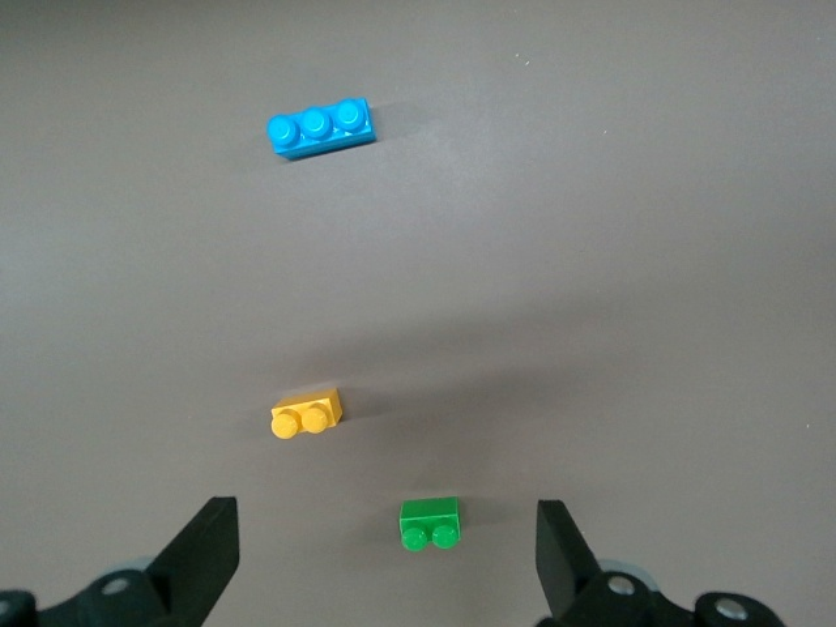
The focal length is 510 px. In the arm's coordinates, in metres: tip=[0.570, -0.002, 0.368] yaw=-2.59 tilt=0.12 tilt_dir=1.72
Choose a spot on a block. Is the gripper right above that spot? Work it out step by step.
Block: at (332, 127)
Where the gripper would land: (428, 308)
Gap right in the image ~ -0.084 m
Gap up in the image ~ 0.178 m
Image right, in the arm's axes = (cos(yaw), sin(yaw)) = (cos(-2.59), sin(-2.59)) = (-0.852, -0.524)
Image up, in the arm's axes = (-sin(yaw), cos(yaw)) = (0.524, -0.852)
Move = gap right * image right + gap up * image up = -0.084 * (-0.852, -0.524) + 0.178 * (0.524, -0.852) = (0.165, -0.108) m
Goal = tip + move = (0.570, -0.002) + (0.165, -0.108) = (0.735, -0.110) m
Distance to move = sqrt(0.165**2 + (-0.108)**2) = 0.197 m
Lined up (within 0.02 m)? 0.197 >= 0.02, so no
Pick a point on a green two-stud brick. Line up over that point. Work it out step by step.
Green two-stud brick: at (427, 519)
Where the gripper would land: (428, 308)
Gap right in the image ~ -0.004 m
Gap up in the image ~ -0.218 m
Image right, in the arm's axes = (cos(yaw), sin(yaw)) = (cos(-2.59), sin(-2.59)) = (-0.852, -0.524)
Image up, in the arm's axes = (-sin(yaw), cos(yaw)) = (0.524, -0.852)
Move = gap right * image right + gap up * image up = -0.004 * (-0.852, -0.524) + (-0.218) * (0.524, -0.852) = (-0.111, 0.188) m
Goal = tip + move = (0.570, -0.002) + (-0.111, 0.188) = (0.459, 0.186) m
Distance to move = sqrt((-0.111)**2 + 0.188**2) = 0.218 m
Lined up before the move (within 0.02 m)? 0.218 >= 0.02, so no
